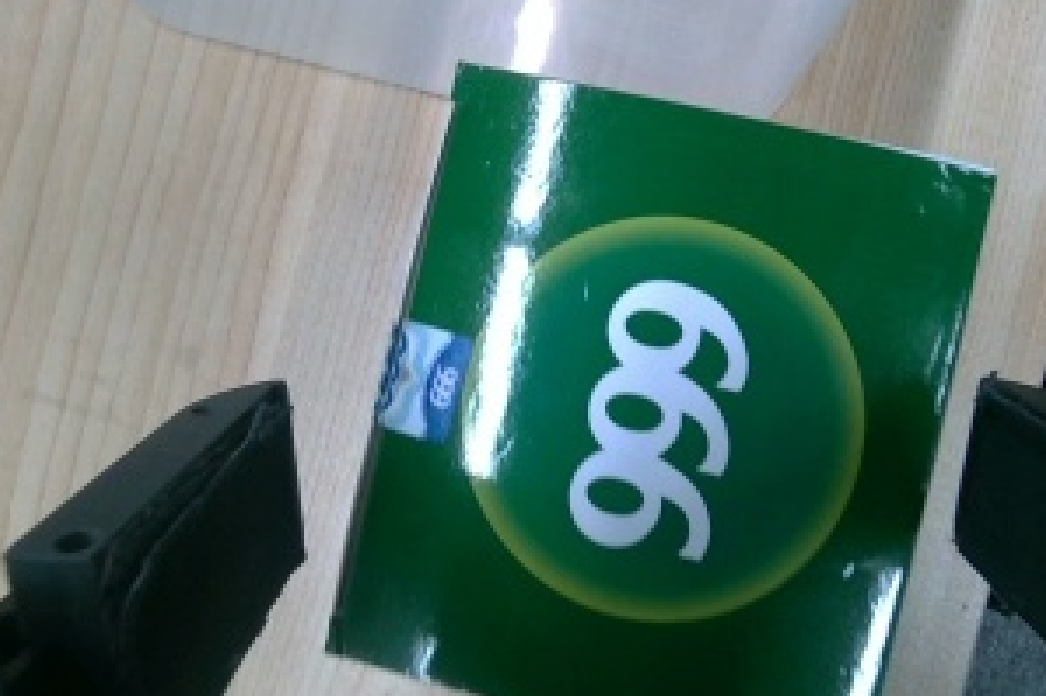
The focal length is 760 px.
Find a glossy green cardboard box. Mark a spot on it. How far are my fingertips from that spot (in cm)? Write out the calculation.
Where the fingertips would meet: at (614, 421), depth ≈ 11.4 cm
Glossy green cardboard box: at (666, 386), depth ≈ 10.4 cm
Ahead = object depth - fingertip depth = 10.4 - 11.4 = -1.0 cm
Right of the fingertips ≈ 0.6 cm
Down from the fingertips ≈ -0.5 cm
Distance = √(ahead² + right² + down²) = √((-1.0)² + 0.6² + (-0.5)²) = 1.3 cm
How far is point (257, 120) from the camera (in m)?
0.189
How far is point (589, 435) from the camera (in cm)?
10.4
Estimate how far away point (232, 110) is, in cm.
19.0
